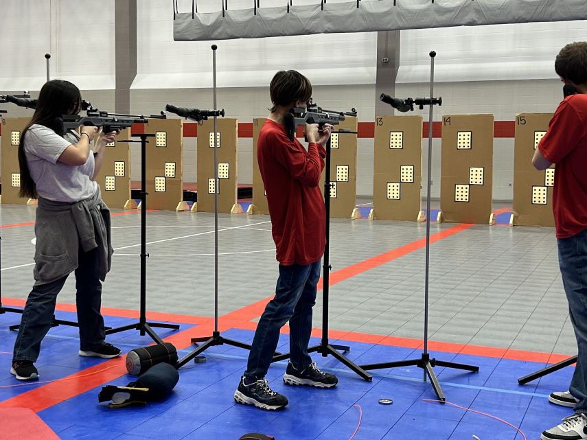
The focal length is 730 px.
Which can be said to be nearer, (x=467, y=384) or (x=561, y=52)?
(x=561, y=52)

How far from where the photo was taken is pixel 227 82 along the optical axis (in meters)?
17.4

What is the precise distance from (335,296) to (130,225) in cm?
634

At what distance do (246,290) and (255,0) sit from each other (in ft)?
33.0

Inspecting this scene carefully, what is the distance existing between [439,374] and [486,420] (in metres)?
0.71

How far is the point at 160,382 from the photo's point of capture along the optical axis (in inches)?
137

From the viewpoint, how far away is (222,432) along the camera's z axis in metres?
3.09

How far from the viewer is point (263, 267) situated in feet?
25.2

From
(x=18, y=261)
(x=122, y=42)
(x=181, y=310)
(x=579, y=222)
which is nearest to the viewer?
(x=579, y=222)

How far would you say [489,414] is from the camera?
3353 mm

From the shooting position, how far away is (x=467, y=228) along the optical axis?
38.4 feet

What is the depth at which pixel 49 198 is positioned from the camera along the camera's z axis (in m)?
3.74

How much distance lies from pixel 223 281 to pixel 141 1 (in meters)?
12.8

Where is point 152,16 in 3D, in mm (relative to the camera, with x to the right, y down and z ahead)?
(-3462, -4990, 17681)

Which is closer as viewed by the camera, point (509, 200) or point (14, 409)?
point (14, 409)

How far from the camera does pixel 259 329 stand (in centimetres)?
343

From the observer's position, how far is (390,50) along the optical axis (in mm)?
16054

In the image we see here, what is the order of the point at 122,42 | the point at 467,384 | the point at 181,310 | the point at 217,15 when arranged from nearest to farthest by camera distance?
the point at 467,384 < the point at 181,310 < the point at 217,15 < the point at 122,42

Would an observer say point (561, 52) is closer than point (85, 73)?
Yes

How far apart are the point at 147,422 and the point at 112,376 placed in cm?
71

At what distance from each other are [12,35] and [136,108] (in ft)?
13.5

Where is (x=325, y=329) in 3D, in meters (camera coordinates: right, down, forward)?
(0.18, 0.63, 4.19)

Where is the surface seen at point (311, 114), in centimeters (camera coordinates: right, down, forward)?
(8, -49, 335)
